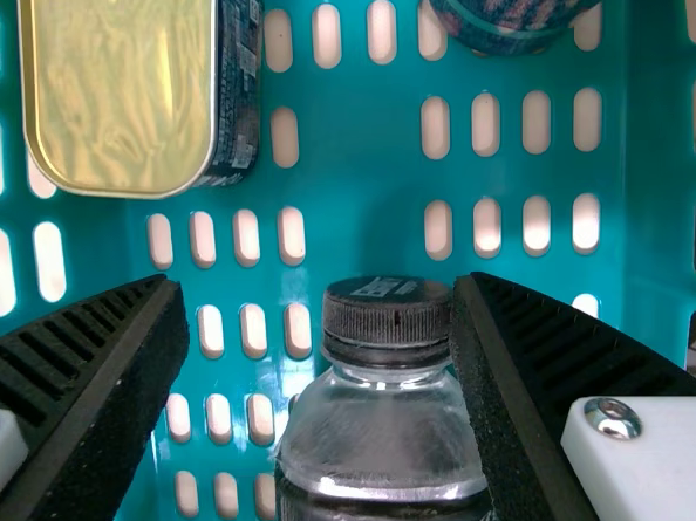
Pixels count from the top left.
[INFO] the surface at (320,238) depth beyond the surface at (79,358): 92 mm
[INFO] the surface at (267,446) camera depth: 193 mm
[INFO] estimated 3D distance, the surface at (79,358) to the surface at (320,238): 104 mm
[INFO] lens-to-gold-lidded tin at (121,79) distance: 124 mm
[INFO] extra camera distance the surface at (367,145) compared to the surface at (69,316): 73 mm
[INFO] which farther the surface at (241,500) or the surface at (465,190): The surface at (241,500)
